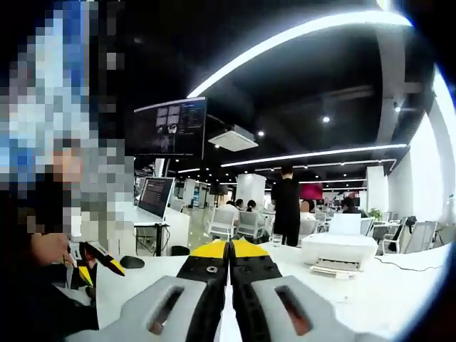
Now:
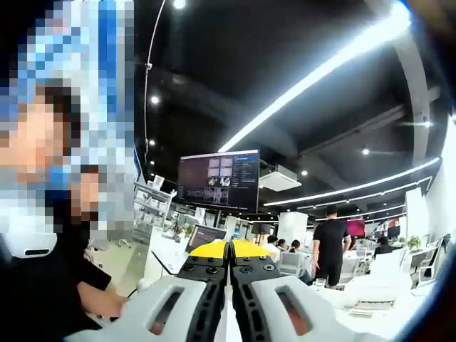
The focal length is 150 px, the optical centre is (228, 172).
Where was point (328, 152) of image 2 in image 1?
[287, 116]
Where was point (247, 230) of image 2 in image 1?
[206, 192]
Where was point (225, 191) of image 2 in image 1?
[172, 138]
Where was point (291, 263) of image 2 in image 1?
[249, 222]
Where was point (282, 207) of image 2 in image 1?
[239, 168]
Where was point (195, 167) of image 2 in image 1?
[144, 117]
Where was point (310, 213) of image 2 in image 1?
[268, 176]
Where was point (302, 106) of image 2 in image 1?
[263, 68]
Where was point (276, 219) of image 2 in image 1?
[234, 180]
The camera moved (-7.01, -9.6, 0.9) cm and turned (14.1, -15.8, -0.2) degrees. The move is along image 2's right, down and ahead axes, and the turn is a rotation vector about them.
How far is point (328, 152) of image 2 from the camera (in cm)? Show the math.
Match in image 1: (287, 116)
Lens distortion: too large to triangulate
Depth ≈ 260.6 cm
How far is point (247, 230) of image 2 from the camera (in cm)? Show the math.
Match in image 1: (206, 192)
Lens distortion: small
Without the rotation = (206, 192) rotated by (-14.1, 15.8, 0.2) degrees = (248, 232)
Parallax in y = 232 - 230 = 2 px, too small to triangulate
Depth ≈ 482.0 cm
